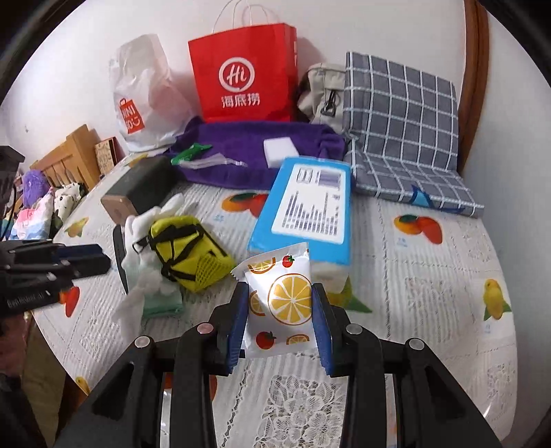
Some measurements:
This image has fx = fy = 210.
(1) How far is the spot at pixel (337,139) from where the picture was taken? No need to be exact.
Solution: 34 centimetres
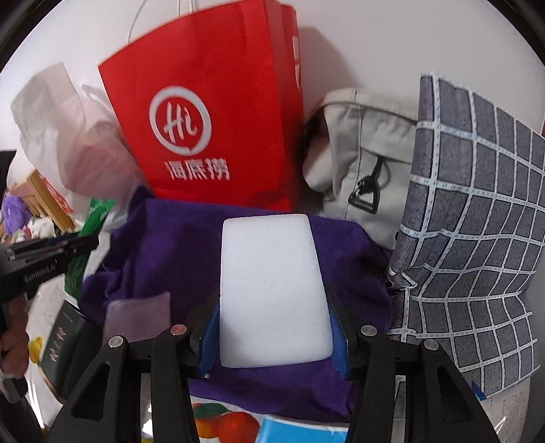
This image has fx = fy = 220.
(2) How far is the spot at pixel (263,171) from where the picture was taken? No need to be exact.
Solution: 24 centimetres
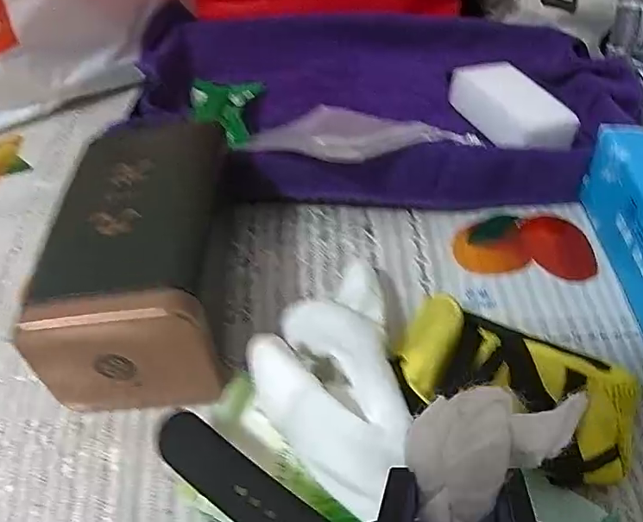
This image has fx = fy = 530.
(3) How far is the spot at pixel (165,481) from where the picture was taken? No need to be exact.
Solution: 20 centimetres
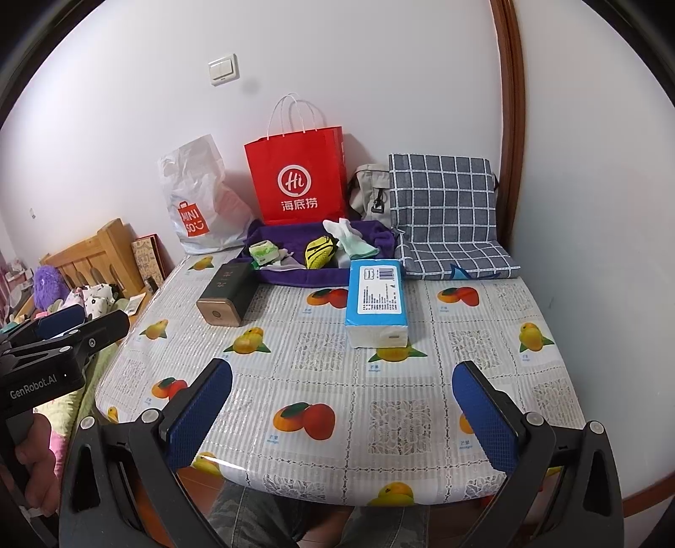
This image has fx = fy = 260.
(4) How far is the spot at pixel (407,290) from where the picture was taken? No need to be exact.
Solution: 49 centimetres
